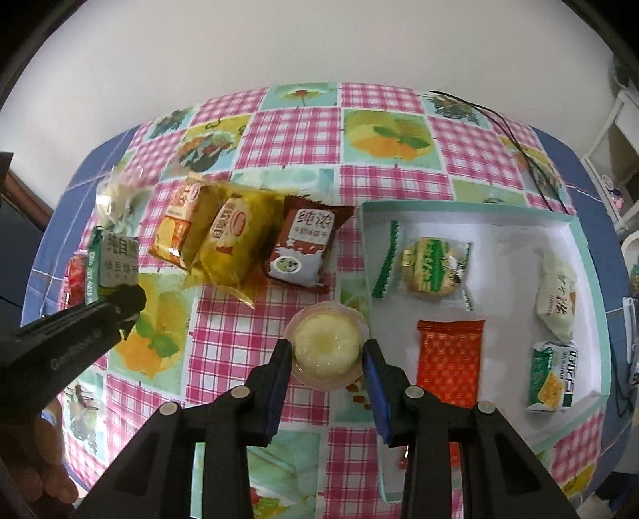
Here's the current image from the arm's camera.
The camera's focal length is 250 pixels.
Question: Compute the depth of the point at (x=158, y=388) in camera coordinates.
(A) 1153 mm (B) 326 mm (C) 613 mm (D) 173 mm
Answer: (D) 173 mm

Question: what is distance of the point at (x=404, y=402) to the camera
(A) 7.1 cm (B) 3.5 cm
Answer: (A) 7.1 cm

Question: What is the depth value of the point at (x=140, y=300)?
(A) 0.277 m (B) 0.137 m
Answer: (B) 0.137 m

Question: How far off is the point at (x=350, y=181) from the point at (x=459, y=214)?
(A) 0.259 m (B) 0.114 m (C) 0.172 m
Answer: (B) 0.114 m

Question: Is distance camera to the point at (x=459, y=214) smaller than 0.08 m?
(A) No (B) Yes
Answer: (A) No

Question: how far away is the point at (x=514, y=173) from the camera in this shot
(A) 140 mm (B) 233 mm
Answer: (B) 233 mm

